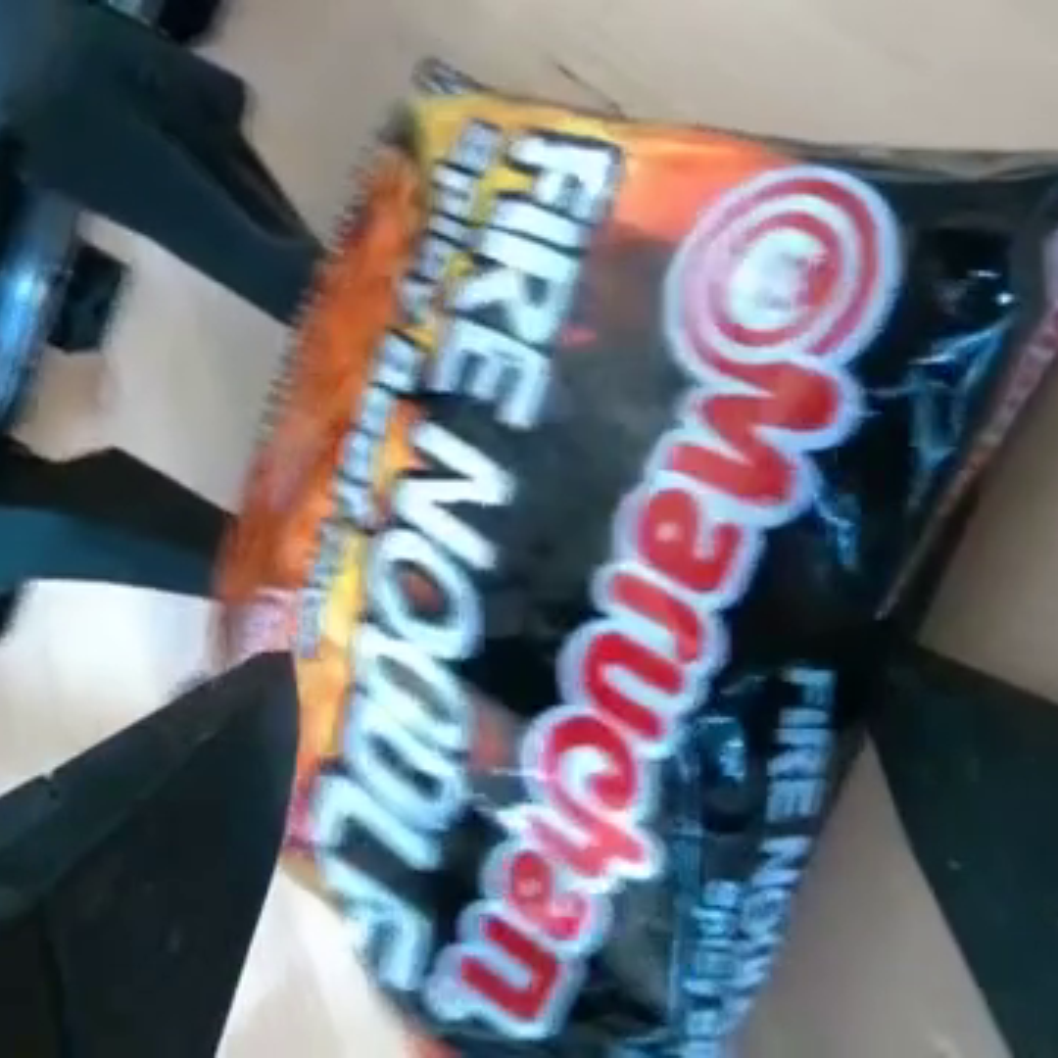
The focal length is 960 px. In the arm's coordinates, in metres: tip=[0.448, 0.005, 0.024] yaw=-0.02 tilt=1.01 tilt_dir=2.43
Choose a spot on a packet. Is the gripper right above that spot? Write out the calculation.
Packet: pixel (859, 636)
Where the gripper would land: (594, 689)
Offset right in the picture ≈ 0.031 m
Offset up in the picture ≈ 0.005 m
Picture right, in the arm's axes = (cos(yaw), sin(yaw)) = (cos(-0.02), sin(-0.02)) = (1.000, -0.020)
Picture up, in the arm's axes = (-sin(yaw), cos(yaw)) = (0.020, 1.000)
Move = offset right × picture right + offset up × picture up = 0.031 × (1.000, -0.020) + 0.005 × (0.020, 1.000) = (0.031, 0.004) m
Goal = tip + move = (0.448, 0.005) + (0.031, 0.004) = (0.479, 0.009) m
Distance to move = √(0.031² + 0.004²) = 0.031 m
Lined up (within 0.02 m)? 0.031 ≥ 0.02, so no
